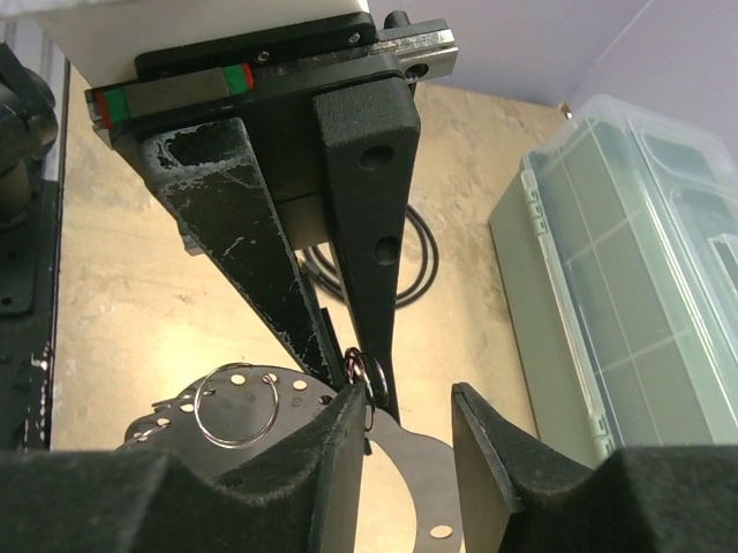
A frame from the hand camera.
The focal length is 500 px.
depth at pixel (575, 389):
43.3 centimetres
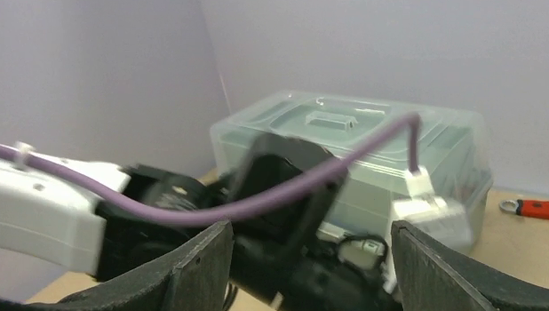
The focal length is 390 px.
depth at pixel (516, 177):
66.0 centimetres
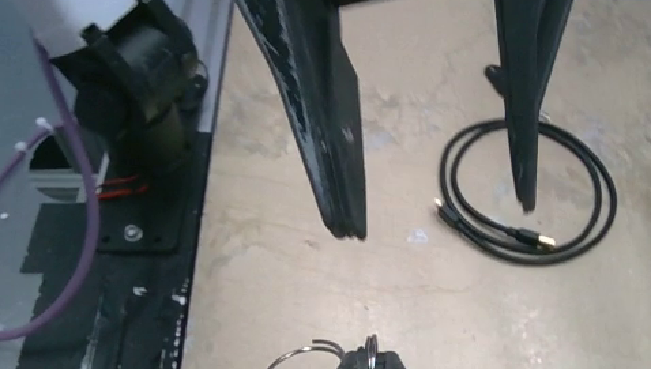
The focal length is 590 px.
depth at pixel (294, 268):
47.5 centimetres
